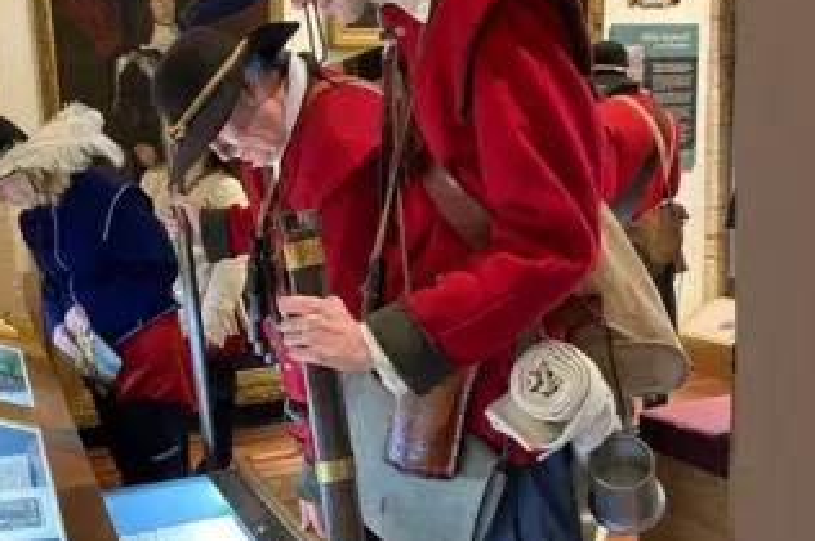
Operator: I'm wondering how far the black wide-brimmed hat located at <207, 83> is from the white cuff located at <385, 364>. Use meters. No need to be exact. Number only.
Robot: 0.7
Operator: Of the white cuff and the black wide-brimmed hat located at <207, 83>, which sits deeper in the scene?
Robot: black wide-brimmed hat
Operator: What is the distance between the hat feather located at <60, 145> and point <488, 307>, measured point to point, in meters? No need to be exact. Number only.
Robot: 1.9
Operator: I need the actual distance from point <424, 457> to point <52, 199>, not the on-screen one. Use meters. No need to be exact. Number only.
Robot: 1.7
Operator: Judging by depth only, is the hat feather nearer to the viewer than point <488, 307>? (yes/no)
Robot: No.
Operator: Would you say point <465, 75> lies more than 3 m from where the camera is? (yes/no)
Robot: No.
